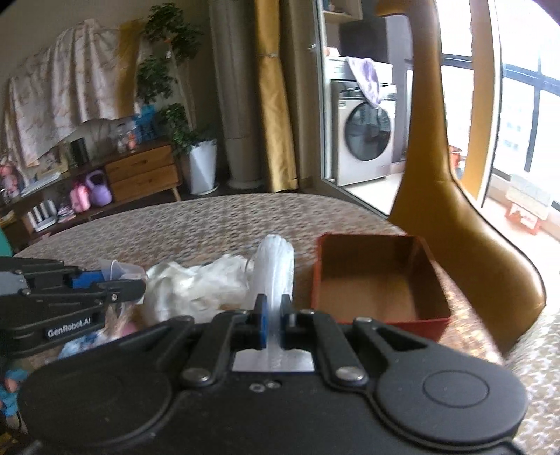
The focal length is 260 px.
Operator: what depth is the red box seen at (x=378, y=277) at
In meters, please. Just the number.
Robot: 0.416
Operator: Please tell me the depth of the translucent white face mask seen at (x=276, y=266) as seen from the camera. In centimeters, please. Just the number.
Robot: 15.3
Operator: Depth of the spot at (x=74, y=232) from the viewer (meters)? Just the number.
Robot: 0.640
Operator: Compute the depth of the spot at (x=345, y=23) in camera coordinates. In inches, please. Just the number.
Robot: 68.0
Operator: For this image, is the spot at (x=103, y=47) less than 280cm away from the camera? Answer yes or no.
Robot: yes
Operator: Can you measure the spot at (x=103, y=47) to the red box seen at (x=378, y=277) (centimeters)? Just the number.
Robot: 215.5
